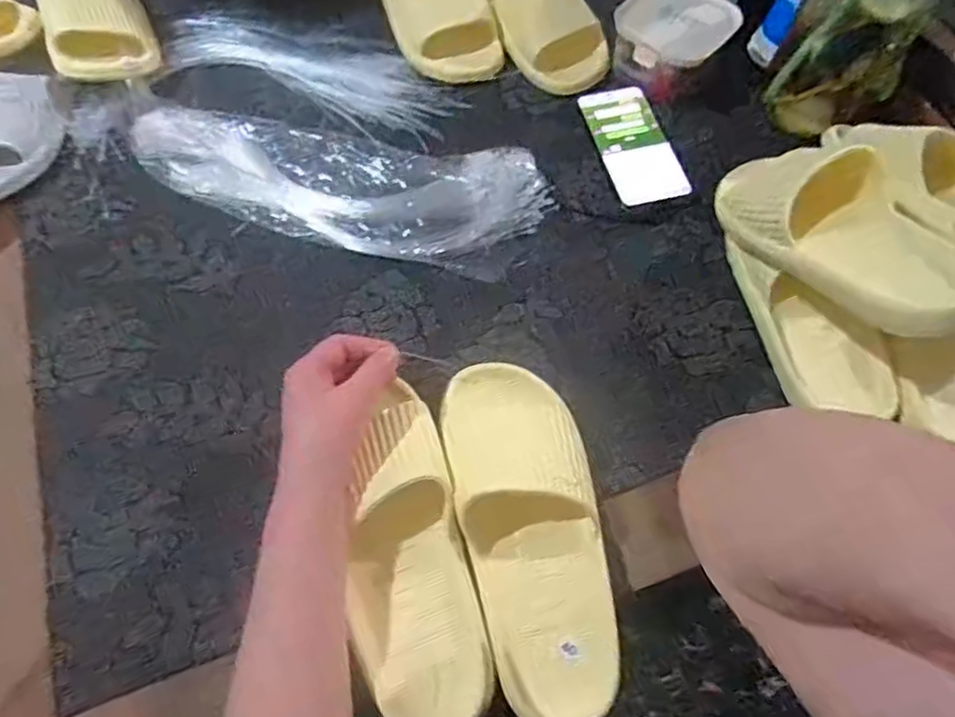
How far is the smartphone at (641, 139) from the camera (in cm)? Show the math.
Edges: (608, 90), (660, 201)
Actual size across the view ≈ 12.7 cm
Size in the image = sqrt((660 - 608)^2 + (201 - 90)^2) = 123 px
Focal length ≈ 630 px
Distance = focal length * actual size / size in the image = 630 * 12.7 / 123 = 65.0 cm
